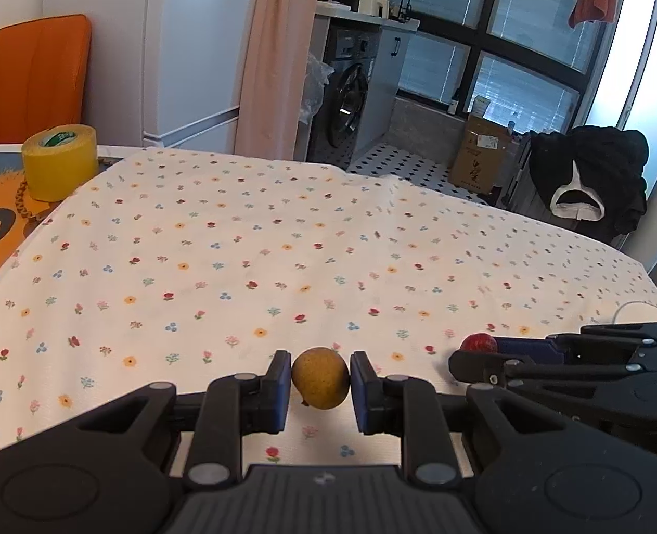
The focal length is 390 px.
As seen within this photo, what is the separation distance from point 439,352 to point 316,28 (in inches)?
53.92

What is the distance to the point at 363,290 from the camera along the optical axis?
0.899 feet

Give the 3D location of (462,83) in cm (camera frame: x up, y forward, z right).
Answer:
(126.2, 234.8, 92.6)

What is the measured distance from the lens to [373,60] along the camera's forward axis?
70.02 inches

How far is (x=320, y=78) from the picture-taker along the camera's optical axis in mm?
1278

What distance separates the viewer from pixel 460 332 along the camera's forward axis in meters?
0.26

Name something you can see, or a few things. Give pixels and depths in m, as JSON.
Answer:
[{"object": "floral cloth", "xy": [233, 254], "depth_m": 0.277}, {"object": "small brown-yellow fruit", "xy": [320, 378], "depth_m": 0.143}]

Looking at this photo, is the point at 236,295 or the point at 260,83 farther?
the point at 260,83

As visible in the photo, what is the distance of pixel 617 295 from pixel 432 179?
6.897 ft

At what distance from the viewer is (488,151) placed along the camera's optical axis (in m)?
2.16

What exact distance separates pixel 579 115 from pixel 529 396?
2.68 m

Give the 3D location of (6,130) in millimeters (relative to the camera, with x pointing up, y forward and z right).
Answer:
(341, 668, -798)

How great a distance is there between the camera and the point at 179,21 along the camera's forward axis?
668 mm

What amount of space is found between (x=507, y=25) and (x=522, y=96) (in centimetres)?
50.5

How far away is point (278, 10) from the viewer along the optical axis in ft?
2.89

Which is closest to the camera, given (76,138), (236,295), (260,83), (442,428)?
(442,428)

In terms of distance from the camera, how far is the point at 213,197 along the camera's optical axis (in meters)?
0.33

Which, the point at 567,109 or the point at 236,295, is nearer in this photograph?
the point at 236,295
